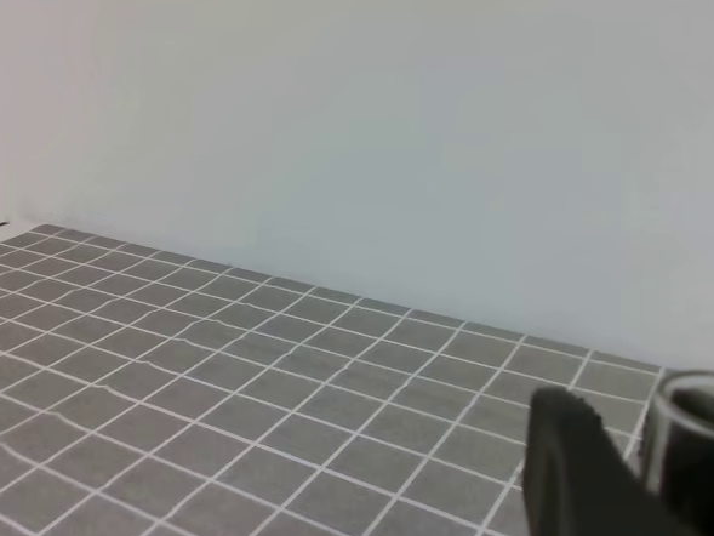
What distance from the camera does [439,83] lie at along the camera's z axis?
0.527m

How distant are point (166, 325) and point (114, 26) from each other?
282mm

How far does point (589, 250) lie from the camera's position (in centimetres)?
51.5

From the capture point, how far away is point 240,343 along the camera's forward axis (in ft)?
1.797

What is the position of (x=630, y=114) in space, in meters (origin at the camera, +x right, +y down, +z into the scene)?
(0.170, -0.095, 0.471)

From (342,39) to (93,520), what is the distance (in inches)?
14.57

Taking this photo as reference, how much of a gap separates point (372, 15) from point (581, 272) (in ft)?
0.769

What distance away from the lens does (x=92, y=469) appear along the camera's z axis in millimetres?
408

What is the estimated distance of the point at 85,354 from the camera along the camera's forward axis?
53.6 cm

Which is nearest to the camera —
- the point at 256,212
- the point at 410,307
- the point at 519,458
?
the point at 519,458

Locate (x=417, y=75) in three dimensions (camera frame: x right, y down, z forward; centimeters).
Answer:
(4.3, -13.7, 53.3)

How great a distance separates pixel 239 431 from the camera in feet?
1.447

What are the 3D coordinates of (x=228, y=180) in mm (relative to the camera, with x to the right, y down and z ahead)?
(-115, -79, 659)

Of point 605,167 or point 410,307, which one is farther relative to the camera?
point 410,307

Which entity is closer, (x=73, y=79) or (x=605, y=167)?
(x=605, y=167)

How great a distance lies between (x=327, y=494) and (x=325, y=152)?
299mm

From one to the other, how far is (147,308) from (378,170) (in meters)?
0.223

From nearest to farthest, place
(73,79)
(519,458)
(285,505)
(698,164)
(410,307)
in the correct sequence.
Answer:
(285,505), (519,458), (698,164), (410,307), (73,79)

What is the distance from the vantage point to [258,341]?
21.73 inches

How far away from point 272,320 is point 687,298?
0.299 m

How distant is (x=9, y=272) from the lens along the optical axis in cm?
68.8

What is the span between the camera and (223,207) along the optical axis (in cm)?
67.5

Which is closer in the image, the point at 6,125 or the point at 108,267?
the point at 108,267
